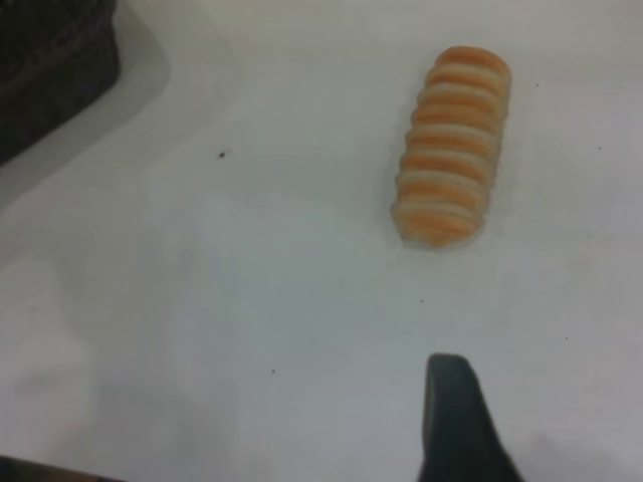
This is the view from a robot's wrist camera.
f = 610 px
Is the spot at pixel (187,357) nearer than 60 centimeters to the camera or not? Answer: yes
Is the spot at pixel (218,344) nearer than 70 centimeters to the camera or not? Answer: yes
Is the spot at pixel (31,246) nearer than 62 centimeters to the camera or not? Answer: yes
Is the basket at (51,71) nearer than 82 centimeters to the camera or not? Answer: yes
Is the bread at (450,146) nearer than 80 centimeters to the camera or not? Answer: yes
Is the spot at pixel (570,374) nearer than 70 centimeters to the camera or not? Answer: yes
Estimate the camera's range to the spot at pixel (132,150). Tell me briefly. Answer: Looks like 49.1 centimeters.
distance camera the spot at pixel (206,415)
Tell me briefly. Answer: Roughly 41.4 centimeters from the viewpoint.
